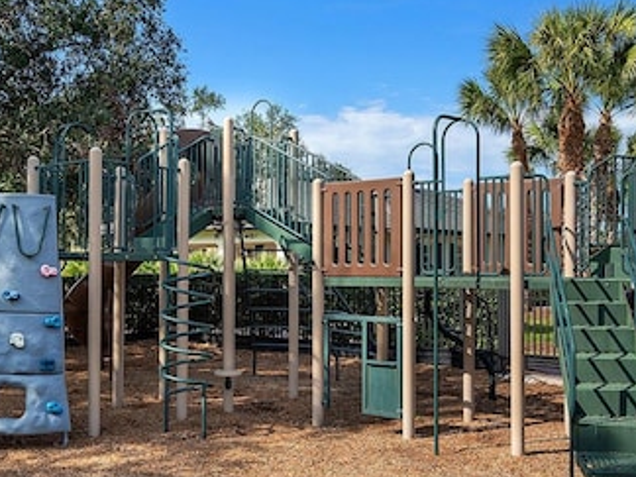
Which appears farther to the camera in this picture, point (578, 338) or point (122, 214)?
point (122, 214)

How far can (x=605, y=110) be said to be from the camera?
793 inches

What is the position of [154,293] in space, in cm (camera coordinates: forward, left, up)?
(1941, 379, -128)

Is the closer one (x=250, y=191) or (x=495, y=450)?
(x=495, y=450)

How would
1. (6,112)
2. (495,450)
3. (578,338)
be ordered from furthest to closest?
(6,112), (495,450), (578,338)

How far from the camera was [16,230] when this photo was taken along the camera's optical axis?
862 cm

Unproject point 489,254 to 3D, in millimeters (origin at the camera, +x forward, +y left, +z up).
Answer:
(8552, -1768, -164)

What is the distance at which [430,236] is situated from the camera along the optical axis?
891 cm

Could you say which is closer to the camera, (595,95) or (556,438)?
(556,438)

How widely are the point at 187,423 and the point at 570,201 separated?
486 cm

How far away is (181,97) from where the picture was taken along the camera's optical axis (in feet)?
60.4

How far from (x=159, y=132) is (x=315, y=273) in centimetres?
294

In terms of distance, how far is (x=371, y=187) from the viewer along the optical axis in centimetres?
901

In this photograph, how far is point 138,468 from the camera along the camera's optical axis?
738cm

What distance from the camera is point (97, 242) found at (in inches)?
351

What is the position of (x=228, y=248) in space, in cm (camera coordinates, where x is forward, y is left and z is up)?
(966, 103, -12)

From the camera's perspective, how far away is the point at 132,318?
746 inches

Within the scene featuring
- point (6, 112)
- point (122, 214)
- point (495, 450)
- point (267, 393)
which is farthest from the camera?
point (6, 112)

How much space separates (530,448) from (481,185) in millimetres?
2675

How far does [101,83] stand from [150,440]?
335 inches

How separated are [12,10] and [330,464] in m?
10.3

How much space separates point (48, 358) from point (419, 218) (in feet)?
13.4

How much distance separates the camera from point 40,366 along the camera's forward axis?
27.5ft
